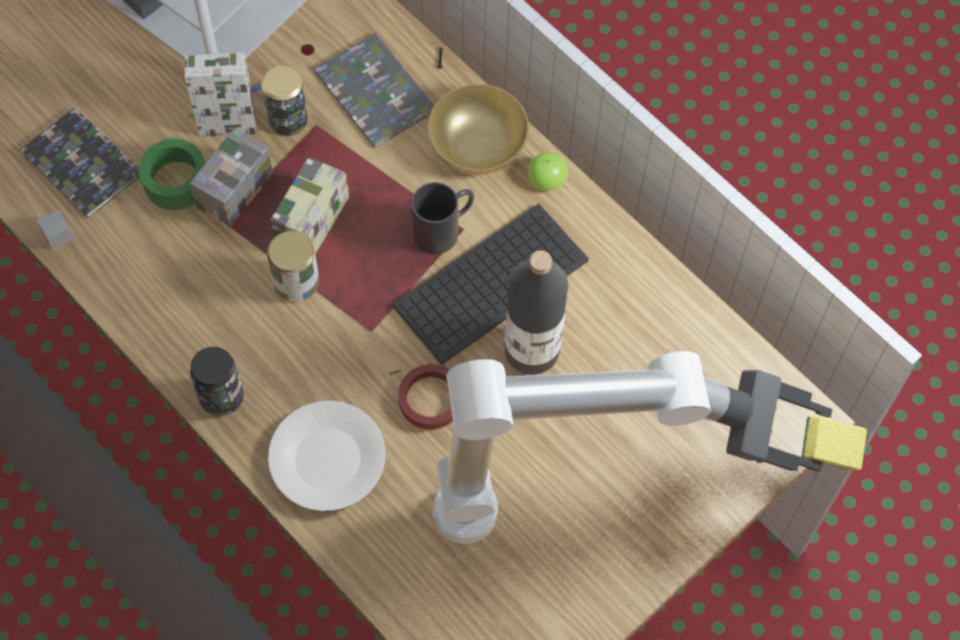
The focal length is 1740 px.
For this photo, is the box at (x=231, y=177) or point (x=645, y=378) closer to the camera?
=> point (x=645, y=378)
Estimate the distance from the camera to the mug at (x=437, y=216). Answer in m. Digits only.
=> 2.86
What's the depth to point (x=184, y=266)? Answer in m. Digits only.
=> 2.82
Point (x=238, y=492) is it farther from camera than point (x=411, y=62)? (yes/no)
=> yes
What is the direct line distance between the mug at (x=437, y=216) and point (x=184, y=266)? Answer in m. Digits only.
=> 0.42
